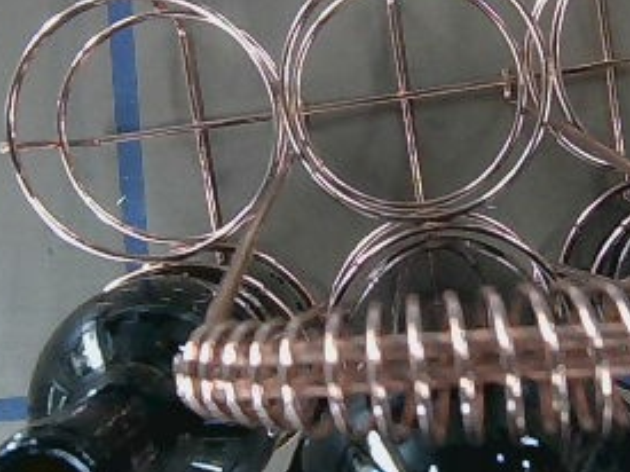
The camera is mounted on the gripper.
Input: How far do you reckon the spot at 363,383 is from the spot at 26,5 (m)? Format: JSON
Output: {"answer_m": 0.360}
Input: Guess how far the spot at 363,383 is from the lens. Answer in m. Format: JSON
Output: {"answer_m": 0.134}
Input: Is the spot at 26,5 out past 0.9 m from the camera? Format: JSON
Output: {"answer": false}
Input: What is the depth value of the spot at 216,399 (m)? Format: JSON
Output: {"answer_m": 0.141}
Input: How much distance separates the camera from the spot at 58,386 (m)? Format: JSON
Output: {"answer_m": 0.297}
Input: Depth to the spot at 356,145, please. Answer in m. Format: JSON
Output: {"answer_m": 0.450}
